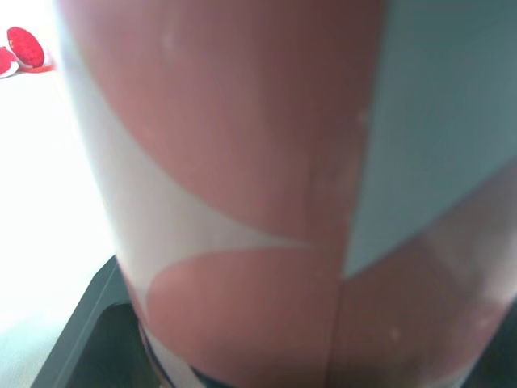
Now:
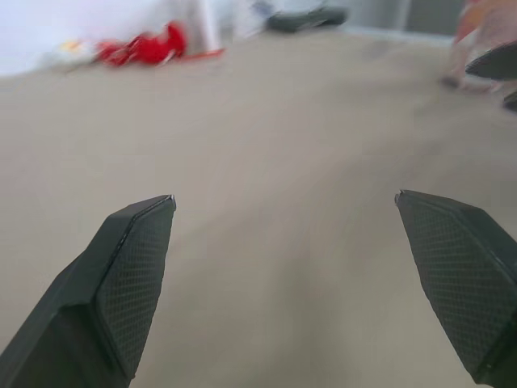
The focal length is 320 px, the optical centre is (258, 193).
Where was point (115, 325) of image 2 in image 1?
on the gripper
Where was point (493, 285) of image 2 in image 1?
on the gripper
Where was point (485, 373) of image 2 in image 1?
on the gripper
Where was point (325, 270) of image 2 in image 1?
hidden
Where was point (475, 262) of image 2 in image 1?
on the gripper
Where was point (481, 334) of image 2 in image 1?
on the gripper
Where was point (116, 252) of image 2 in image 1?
on the gripper
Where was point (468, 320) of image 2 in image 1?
on the gripper
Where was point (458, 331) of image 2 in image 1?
on the gripper
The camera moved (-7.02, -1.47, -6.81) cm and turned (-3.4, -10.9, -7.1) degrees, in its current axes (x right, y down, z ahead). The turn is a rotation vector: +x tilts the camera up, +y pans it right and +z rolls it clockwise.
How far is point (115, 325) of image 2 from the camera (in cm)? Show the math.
Match in image 1: it moves with the camera, so can't triangulate
Depth by eye ≈ 6.2 cm
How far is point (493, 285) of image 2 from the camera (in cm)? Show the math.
Match in image 1: it moves with the camera, so can't triangulate
Depth by eye ≈ 6.1 cm
